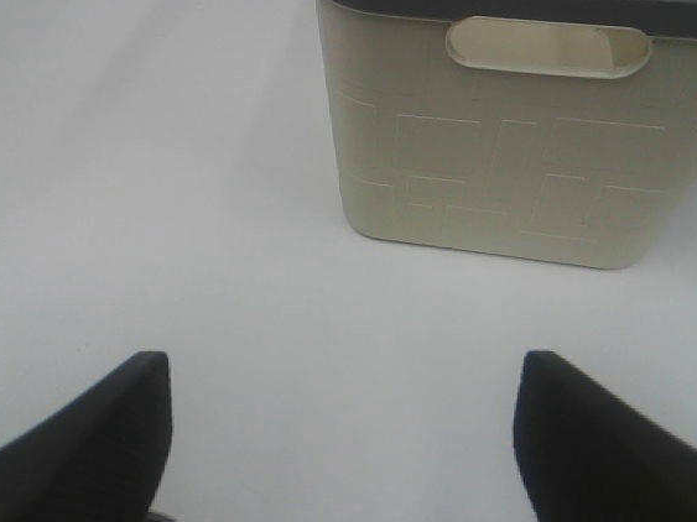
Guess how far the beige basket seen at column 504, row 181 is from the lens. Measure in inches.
Depth: 14.6 inches.
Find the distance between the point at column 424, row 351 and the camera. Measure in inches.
Roughly 15.9 inches.
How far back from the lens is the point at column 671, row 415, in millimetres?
Estimated at 377 millimetres.
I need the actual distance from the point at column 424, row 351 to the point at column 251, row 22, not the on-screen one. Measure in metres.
That's roughly 0.419 metres.
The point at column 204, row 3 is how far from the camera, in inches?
Depth: 26.4 inches.
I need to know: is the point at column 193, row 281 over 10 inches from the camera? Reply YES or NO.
YES
